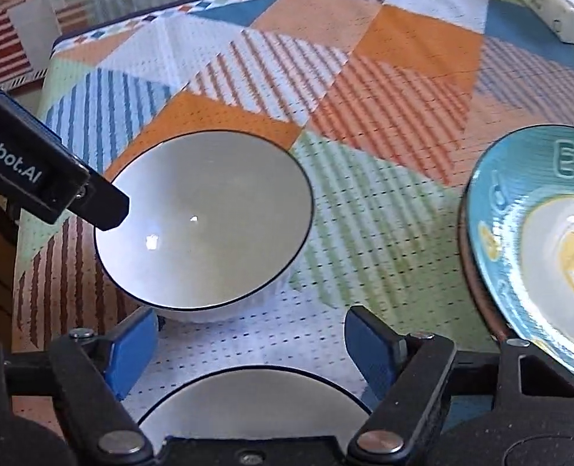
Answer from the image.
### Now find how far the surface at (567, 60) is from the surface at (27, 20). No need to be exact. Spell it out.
One hundred twenty-eight centimetres

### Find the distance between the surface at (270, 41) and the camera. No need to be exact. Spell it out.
Forty-two centimetres

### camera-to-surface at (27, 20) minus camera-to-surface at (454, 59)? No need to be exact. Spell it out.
Fifty-nine centimetres

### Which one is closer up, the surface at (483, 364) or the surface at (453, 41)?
The surface at (483, 364)

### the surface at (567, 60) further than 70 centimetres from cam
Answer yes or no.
No

